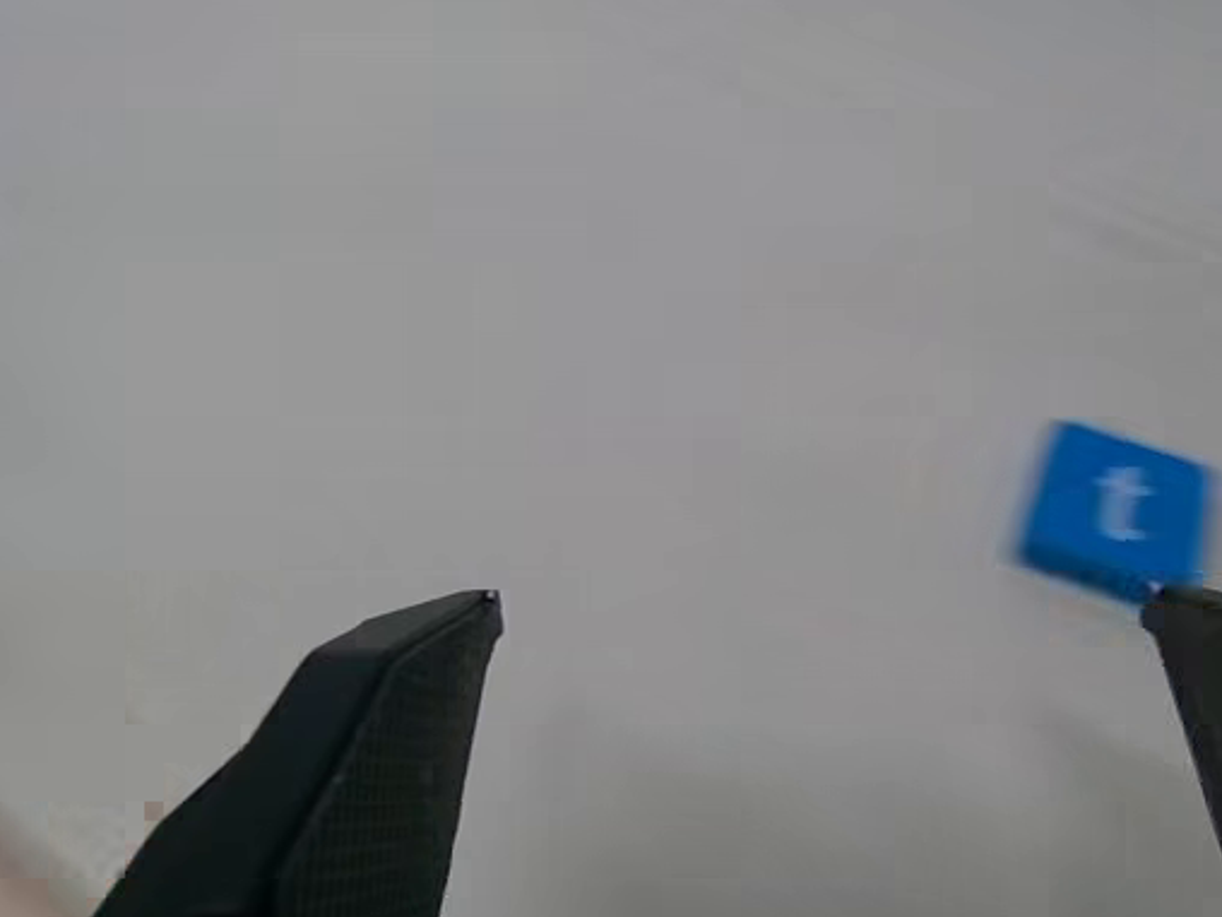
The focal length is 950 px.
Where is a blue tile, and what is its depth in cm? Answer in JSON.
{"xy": [1117, 521], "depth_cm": 18.0}
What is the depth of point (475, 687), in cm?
9.6
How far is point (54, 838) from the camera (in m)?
0.14
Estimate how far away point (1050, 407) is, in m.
0.20
